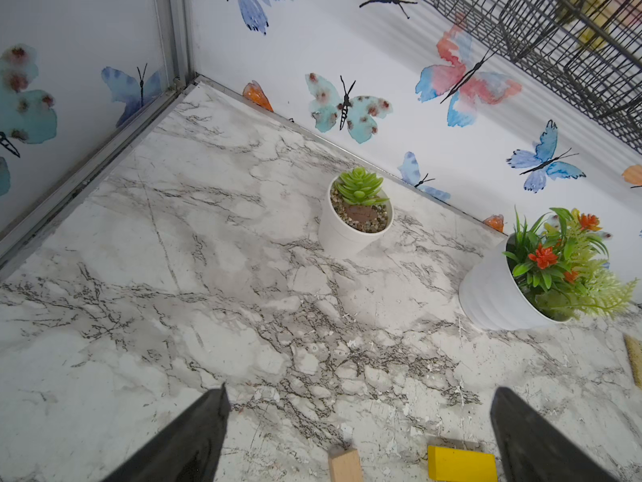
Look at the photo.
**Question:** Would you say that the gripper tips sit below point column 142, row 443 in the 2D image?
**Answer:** No

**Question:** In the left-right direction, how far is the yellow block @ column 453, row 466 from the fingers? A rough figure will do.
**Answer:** Right 12 cm

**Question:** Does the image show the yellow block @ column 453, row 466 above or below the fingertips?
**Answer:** Below

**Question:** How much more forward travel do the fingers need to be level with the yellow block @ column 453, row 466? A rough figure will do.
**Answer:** 11 cm

